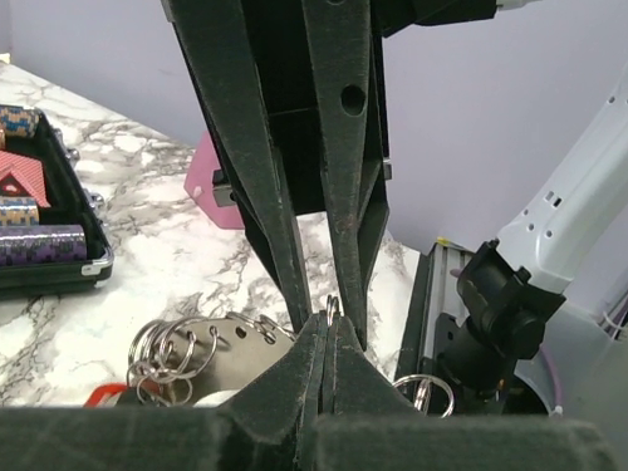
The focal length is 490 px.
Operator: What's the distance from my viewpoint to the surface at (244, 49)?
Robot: Looks like 157 millimetres.
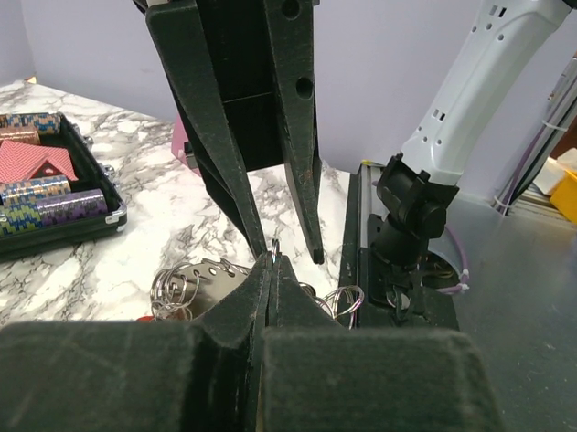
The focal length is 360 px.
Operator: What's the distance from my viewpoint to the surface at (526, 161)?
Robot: Looks like 665 millimetres.
